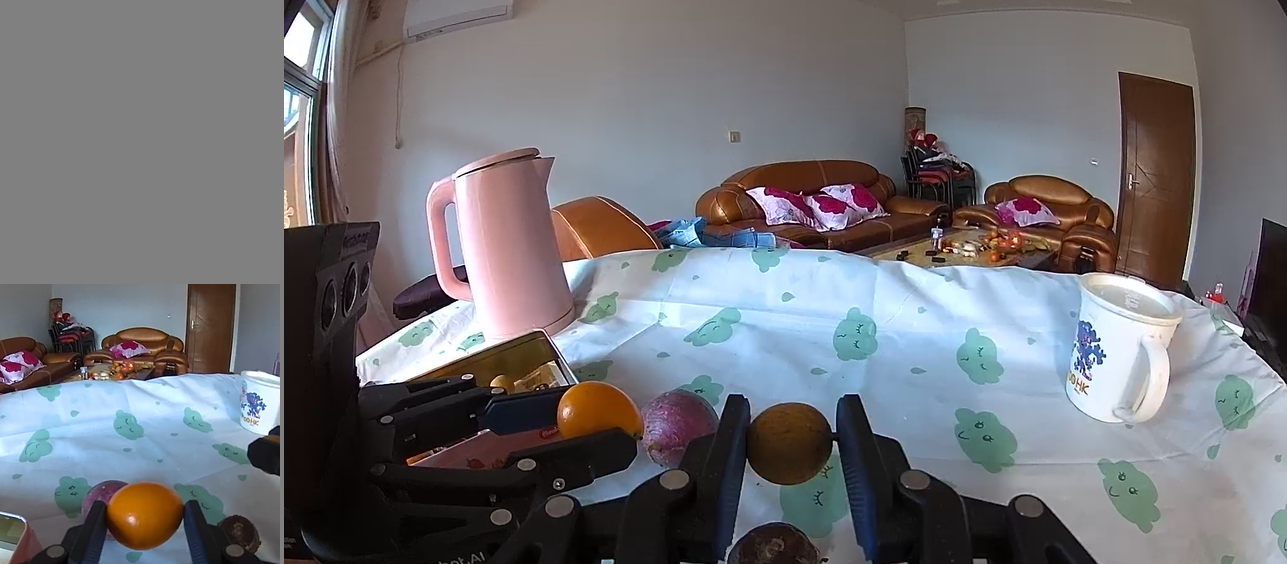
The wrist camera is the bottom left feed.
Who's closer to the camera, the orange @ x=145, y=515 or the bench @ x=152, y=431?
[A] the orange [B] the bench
[A]
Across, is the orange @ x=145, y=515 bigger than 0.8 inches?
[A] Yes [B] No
[A]
